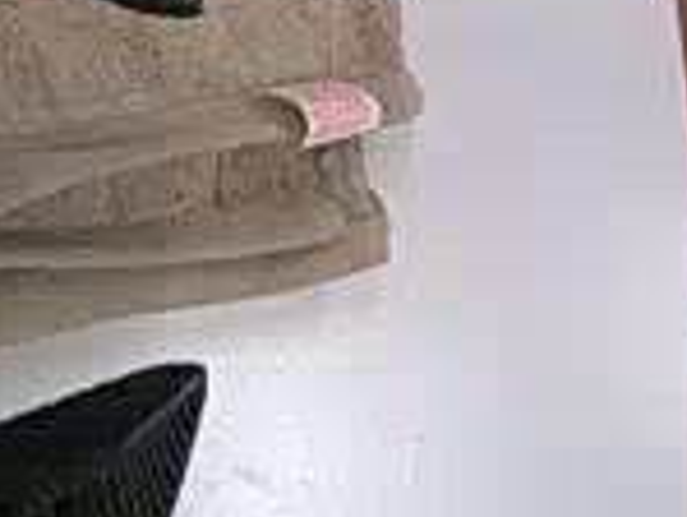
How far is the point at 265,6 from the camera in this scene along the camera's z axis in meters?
0.29

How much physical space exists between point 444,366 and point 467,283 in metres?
0.03

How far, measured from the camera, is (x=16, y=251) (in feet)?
0.82

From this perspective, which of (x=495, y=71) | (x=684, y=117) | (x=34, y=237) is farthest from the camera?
(x=684, y=117)

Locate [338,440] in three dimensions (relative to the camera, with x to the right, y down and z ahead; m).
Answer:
(0.000, 0.054, 0.311)

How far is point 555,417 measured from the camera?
383 millimetres

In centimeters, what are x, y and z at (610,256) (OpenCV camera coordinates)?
(11.2, -0.1, 41.1)

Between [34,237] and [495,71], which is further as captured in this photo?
[495,71]

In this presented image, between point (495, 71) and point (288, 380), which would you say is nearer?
point (288, 380)

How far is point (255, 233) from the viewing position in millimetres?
290

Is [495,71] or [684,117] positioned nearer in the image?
[495,71]

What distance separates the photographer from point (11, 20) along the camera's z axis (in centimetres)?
24.2

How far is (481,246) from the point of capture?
355 mm

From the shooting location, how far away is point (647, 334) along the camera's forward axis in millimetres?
431

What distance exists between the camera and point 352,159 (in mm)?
314

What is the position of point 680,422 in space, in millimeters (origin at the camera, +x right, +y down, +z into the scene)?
(154, 76, 447)

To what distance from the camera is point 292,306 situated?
300 millimetres

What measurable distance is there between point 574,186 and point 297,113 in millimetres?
159

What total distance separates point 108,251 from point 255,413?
60 millimetres

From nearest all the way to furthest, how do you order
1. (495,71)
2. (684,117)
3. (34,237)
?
(34,237) < (495,71) < (684,117)

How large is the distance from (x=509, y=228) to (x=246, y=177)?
0.370 feet

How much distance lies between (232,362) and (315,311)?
0.03 metres

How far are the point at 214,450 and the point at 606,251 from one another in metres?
0.20
